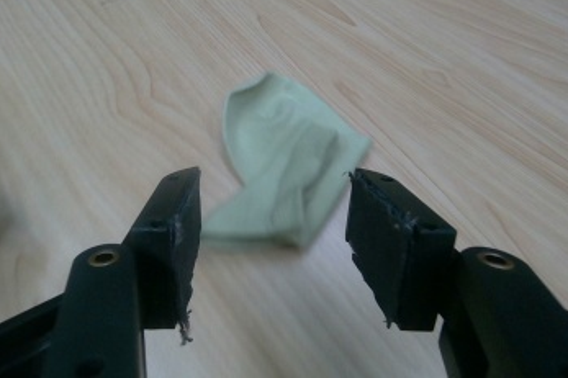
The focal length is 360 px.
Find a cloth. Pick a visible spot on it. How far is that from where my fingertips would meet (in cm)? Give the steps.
Where the fingertips would meet: pixel (268, 202), depth ≈ 11.2 cm
Cloth: pixel (295, 148), depth ≈ 20.4 cm
Ahead = object depth − fingertip depth = 20.4 − 11.2 = 9.2 cm
Right of the fingertips ≈ 2.3 cm
Down from the fingertips ≈ -2.6 cm
Straight-line distance = √(ahead² + right² + down²) = √(9.2² + 2.3² + (-2.6)²) = 9.8 cm
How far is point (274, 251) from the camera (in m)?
0.191
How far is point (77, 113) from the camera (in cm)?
24.2
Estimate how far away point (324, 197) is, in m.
0.204
